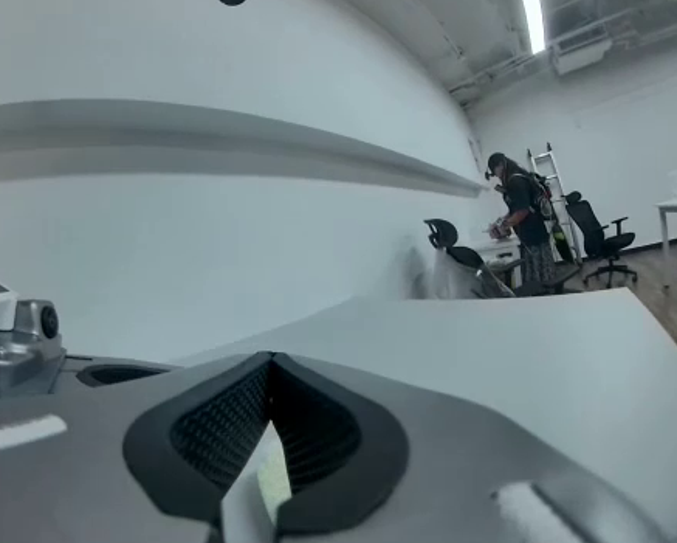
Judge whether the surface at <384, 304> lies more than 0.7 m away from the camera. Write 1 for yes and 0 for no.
1
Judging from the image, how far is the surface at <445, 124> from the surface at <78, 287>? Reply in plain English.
distance from the surface at <445, 124> to the surface at <78, 287> is roughly 3.121 m
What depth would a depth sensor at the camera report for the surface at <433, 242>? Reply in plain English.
The camera sees the surface at <433, 242> at a depth of 1.396 m.
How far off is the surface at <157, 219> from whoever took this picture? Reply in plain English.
Measured from the camera, the surface at <157, 219> is 0.541 m away.
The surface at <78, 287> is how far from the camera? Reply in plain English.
The z-distance from the camera to the surface at <78, 287> is 0.379 m.
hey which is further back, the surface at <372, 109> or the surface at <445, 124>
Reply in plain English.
Between the surface at <372, 109> and the surface at <445, 124>, the object deeper in the scene is the surface at <445, 124>.
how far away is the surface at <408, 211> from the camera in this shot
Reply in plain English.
The camera is separated from the surface at <408, 211> by 1.615 m.
